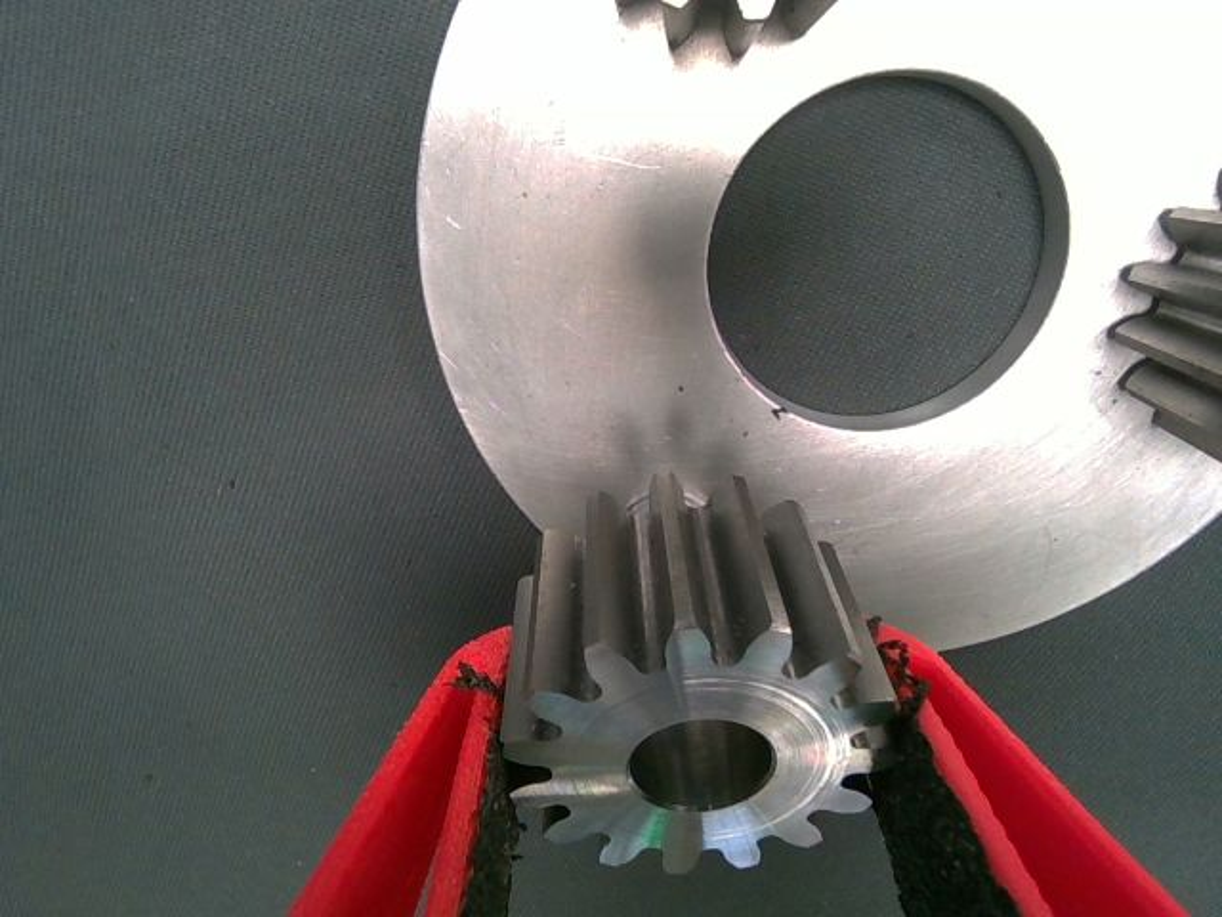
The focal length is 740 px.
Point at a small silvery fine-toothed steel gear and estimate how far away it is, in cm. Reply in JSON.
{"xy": [697, 692], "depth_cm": 7.4}
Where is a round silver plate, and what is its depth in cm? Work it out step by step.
Position in the image: (982, 511)
Edges: (432, 323), (1110, 323)
Span in the image = 1110 - 432 = 678 px
Physical span ~ 10.1 cm
Distance = focal length * physical span / span in the image = 740 * 10.1 / 678 = 11.0 cm
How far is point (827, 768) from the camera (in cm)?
8.0
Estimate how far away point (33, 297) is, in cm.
12.2
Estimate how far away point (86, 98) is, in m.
0.11
